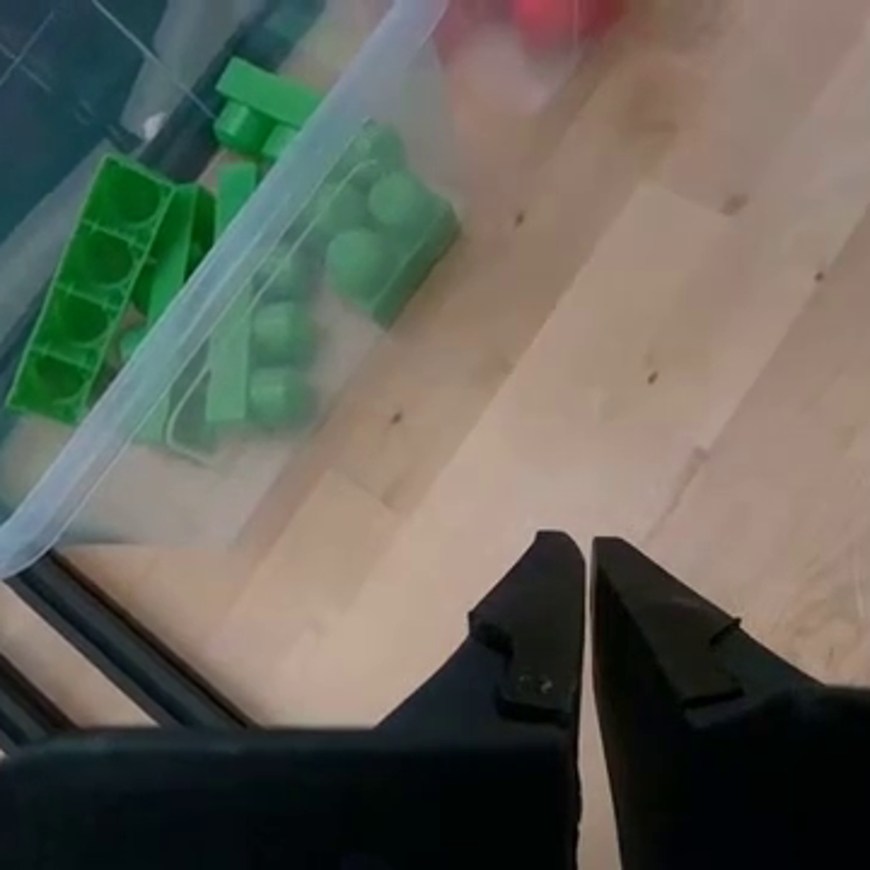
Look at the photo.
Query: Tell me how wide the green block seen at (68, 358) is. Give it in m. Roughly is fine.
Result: Approx. 0.04 metres
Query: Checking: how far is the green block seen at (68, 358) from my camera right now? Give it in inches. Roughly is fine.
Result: Approx. 15 inches
